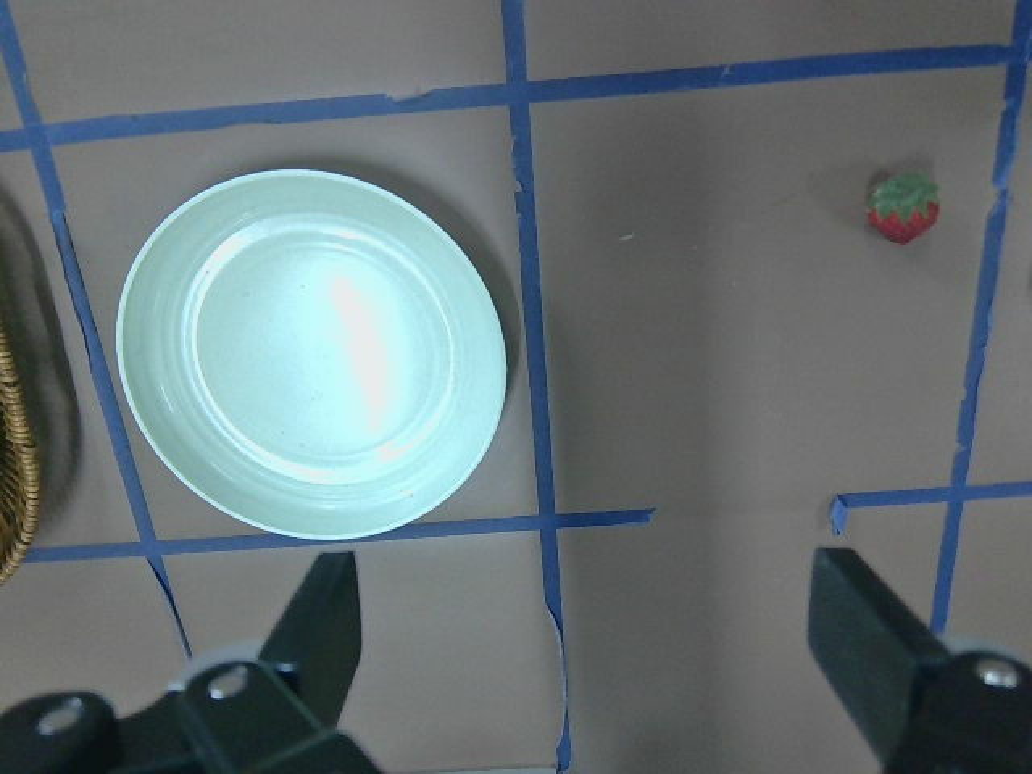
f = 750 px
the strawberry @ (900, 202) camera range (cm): 35.3
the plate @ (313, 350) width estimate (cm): 19.7
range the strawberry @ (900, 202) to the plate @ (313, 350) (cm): 29.9
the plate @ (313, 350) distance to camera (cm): 39.9
